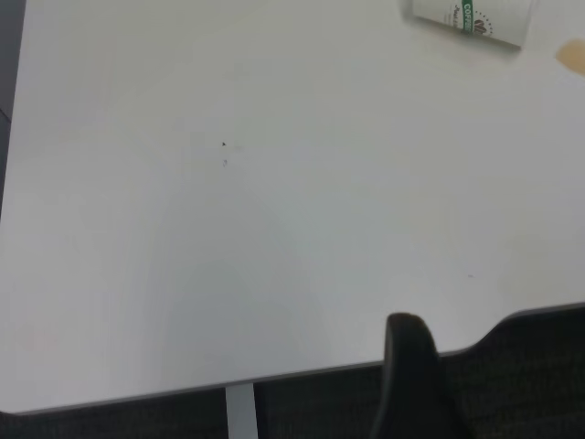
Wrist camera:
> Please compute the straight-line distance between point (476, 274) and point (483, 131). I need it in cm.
approximately 14.7 centimeters
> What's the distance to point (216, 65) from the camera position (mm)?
approximately 590 millimeters
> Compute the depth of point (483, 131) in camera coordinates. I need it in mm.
approximately 537 millimeters
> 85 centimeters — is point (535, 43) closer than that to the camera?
yes
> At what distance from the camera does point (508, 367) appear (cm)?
approximately 116.3 centimeters
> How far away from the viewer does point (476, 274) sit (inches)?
approximately 18.8 inches
